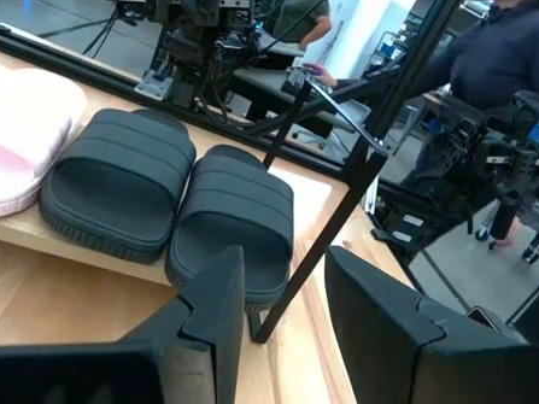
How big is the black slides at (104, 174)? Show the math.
Real span ≈ 9.0 cm
Edge pixels: (57, 160), (180, 199)
Span in the image = √((180 − 57)² + (199 − 160)²) = 129 px
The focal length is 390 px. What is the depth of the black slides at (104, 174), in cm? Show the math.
Depth = focal length × real span ÷ span in the image = 390 × 9.0 ÷ 129 = 27.2 cm
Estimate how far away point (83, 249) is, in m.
0.26
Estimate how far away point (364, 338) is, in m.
0.08
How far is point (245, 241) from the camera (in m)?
0.27
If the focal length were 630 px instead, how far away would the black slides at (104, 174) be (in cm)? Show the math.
Depth = focal length × real span ÷ span in the image = 630 × 9.0 ÷ 129 = 44.0 cm
